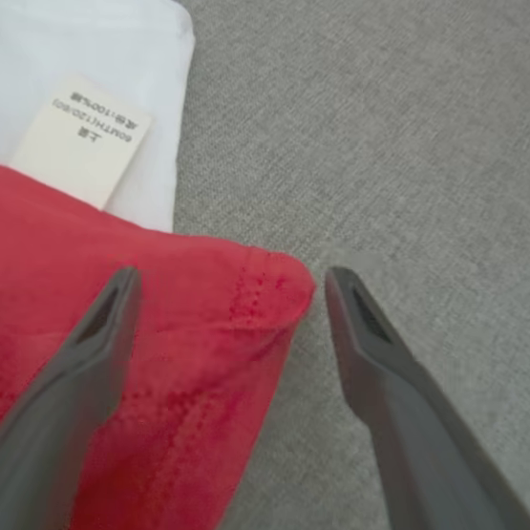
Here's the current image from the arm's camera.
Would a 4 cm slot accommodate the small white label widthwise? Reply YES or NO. YES
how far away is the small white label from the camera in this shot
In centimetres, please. 12.9
